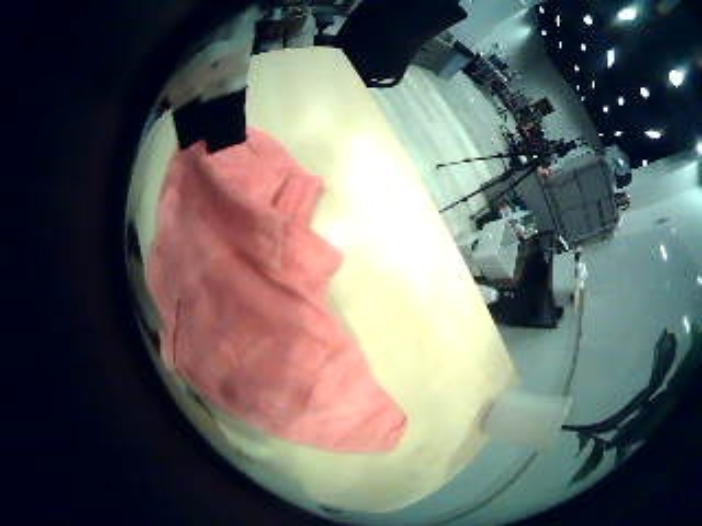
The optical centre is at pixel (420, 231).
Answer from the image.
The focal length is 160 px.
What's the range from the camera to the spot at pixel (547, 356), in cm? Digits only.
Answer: 71.7
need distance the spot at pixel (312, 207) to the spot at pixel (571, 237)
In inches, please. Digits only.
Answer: 86.3
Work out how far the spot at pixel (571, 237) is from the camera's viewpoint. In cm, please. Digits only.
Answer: 142.3
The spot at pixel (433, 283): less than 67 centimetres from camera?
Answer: Yep
